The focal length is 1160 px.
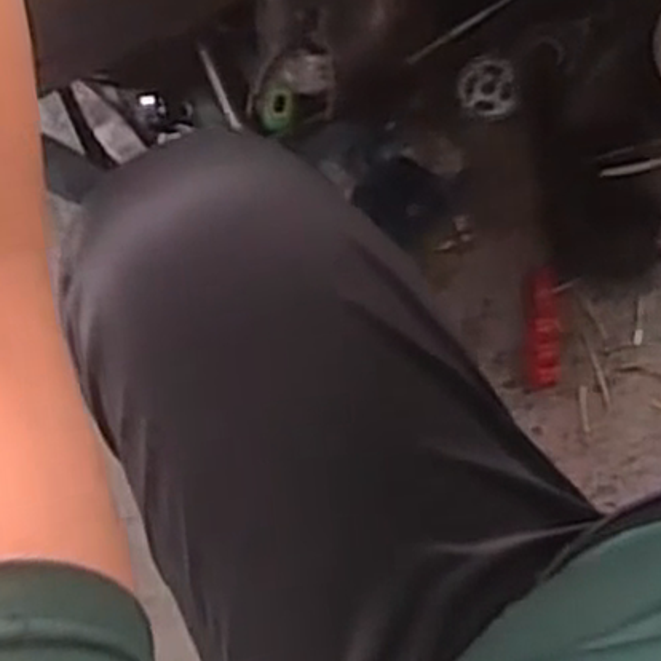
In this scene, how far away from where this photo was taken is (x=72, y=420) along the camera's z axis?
0.289 metres

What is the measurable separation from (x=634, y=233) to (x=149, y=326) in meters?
0.523

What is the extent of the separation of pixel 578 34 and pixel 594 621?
2.046 feet

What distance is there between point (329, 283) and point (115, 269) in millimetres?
93

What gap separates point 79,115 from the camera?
37.46 inches

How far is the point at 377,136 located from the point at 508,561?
0.454 metres

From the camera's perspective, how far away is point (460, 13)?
2.897 feet

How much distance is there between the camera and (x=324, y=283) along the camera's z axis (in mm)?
510

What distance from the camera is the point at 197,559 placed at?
525 millimetres

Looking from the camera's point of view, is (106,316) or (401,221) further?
(401,221)

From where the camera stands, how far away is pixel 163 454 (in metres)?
0.518

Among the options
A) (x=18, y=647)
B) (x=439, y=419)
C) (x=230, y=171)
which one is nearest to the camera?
(x=18, y=647)

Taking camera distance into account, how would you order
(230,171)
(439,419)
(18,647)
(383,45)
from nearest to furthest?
(18,647) → (230,171) → (439,419) → (383,45)

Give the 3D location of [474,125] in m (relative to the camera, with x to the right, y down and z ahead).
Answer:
(0.115, -0.163, 0.918)

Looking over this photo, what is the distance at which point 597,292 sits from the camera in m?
0.920

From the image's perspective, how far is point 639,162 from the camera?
2.954ft

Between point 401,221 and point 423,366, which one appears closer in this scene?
point 423,366

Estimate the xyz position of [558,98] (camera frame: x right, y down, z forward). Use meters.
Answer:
(0.177, -0.180, 0.899)

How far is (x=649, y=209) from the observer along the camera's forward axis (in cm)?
90.7

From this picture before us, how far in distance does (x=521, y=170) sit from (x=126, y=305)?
1.592ft

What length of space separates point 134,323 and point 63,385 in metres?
0.211

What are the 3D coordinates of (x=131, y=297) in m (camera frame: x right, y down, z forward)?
(-0.086, -0.014, 0.500)

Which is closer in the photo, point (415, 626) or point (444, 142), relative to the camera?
point (415, 626)
